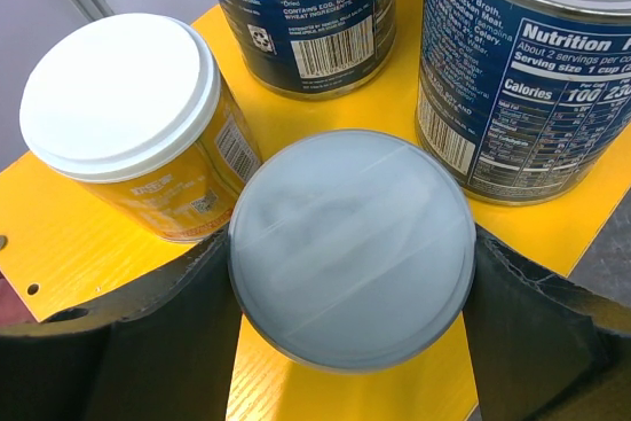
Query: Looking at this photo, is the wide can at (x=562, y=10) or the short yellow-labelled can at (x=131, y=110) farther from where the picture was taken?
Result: the short yellow-labelled can
